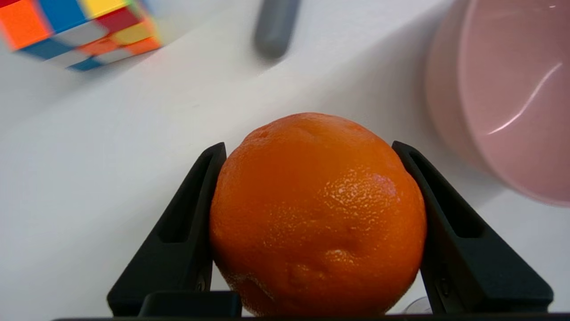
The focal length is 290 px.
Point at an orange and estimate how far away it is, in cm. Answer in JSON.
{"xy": [317, 212], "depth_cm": 6.9}
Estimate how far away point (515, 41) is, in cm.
19.5
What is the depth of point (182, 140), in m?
0.194
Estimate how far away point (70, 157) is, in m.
0.187
